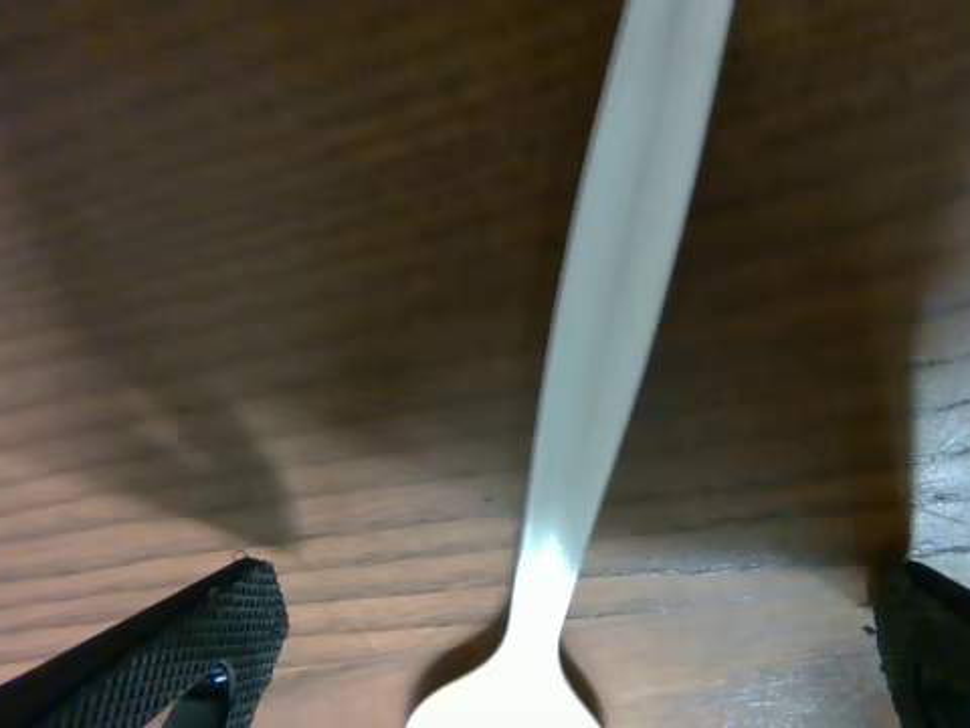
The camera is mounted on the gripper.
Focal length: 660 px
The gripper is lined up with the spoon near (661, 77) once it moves 10 millimeters to the right and 69 millimeters up.
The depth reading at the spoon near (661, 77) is 68 millimeters.
